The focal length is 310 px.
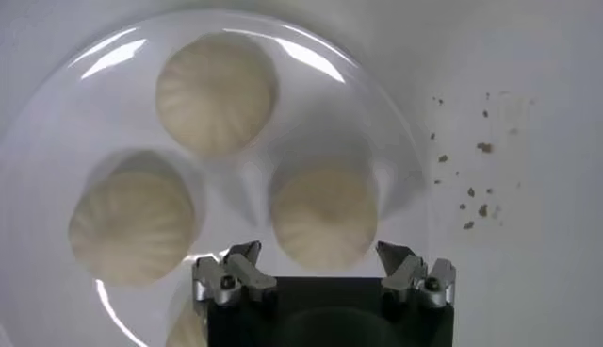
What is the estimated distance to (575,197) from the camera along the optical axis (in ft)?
0.942

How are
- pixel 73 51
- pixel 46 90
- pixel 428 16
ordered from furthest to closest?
pixel 428 16 → pixel 73 51 → pixel 46 90

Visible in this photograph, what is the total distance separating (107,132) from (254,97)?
11.4 centimetres

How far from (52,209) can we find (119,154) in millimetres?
60

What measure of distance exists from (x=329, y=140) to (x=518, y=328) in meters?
0.245

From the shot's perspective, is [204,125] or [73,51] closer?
[204,125]

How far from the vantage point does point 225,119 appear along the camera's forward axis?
212 millimetres

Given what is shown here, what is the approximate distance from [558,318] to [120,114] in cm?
41.6

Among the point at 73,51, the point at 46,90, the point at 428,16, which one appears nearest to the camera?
the point at 46,90

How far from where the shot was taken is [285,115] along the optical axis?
249 mm

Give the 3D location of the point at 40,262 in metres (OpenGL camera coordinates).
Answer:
(-0.192, -0.062, -0.225)

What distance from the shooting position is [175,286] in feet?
0.806

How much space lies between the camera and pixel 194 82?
204 mm

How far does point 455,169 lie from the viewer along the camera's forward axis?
0.894 ft

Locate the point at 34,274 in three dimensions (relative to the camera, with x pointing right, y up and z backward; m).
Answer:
(-0.196, -0.071, -0.224)

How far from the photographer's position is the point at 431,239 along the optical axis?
26.9 centimetres

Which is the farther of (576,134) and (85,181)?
(576,134)

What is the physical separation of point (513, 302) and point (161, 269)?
30.0 cm

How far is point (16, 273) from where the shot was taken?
221 millimetres

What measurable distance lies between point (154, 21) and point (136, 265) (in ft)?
0.549

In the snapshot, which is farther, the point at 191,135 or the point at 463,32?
the point at 463,32

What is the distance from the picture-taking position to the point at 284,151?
0.252m

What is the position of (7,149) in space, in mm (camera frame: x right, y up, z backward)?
(-221, 21, -231)
